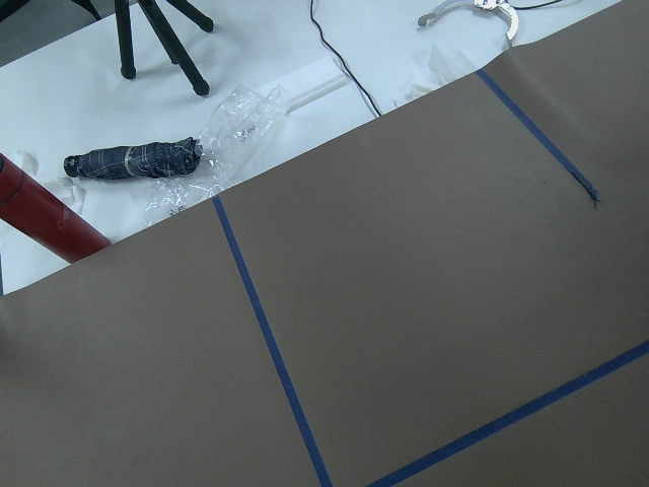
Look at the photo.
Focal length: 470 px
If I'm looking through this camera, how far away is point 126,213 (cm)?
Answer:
78.4 cm.
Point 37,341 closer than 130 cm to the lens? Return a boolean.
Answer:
True
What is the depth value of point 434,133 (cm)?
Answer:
61.5 cm.
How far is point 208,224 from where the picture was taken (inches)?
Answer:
24.2 in.
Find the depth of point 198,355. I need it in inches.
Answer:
21.1 in.
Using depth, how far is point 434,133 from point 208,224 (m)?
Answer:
0.318 m.
